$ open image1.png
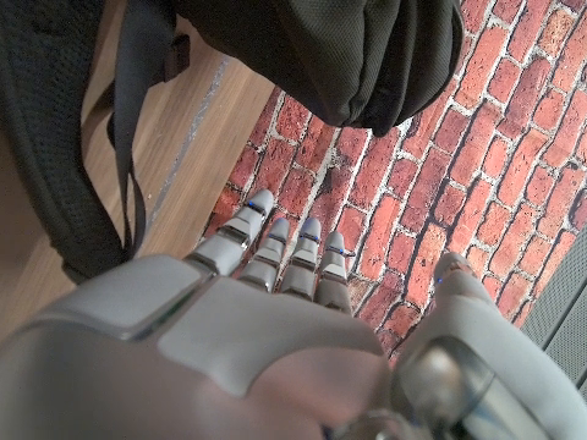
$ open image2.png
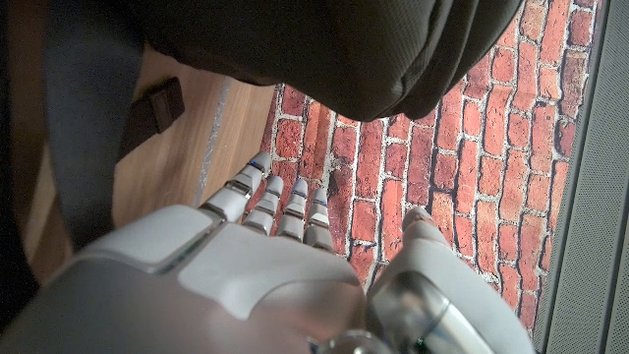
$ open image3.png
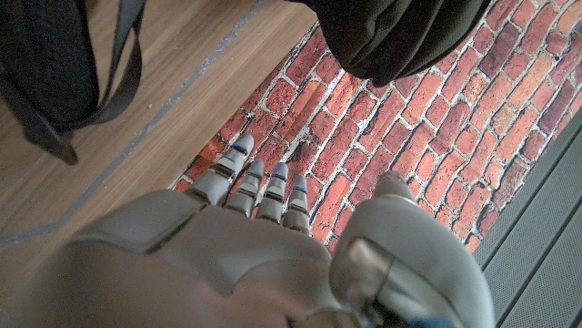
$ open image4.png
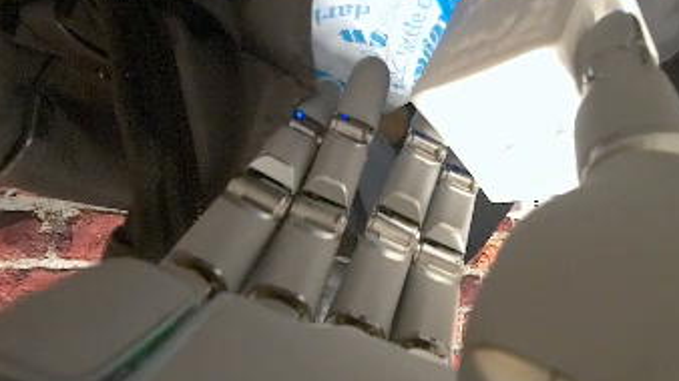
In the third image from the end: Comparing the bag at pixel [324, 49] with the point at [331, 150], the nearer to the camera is the bag at pixel [324, 49].
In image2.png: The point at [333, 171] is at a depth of 509 millimetres.
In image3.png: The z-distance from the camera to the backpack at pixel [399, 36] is 148 millimetres.
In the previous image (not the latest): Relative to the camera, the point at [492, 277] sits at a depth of 1182 millimetres.
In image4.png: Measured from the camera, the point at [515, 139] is 119 millimetres away.
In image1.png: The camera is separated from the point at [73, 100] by 161 millimetres.
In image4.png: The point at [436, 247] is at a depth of 131 millimetres.
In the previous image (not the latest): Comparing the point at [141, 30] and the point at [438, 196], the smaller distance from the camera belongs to the point at [141, 30].
